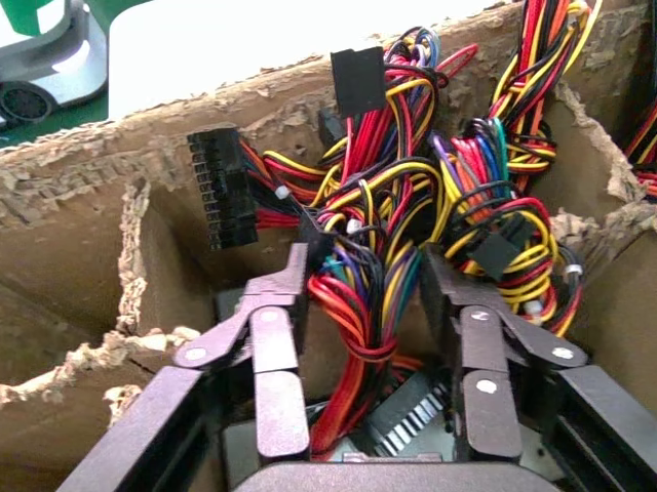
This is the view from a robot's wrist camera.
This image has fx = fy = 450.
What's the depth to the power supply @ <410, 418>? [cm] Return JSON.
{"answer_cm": 21.1}

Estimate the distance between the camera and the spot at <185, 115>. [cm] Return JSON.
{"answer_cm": 19.7}

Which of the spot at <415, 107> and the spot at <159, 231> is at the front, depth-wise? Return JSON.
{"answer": "spot at <415, 107>"}

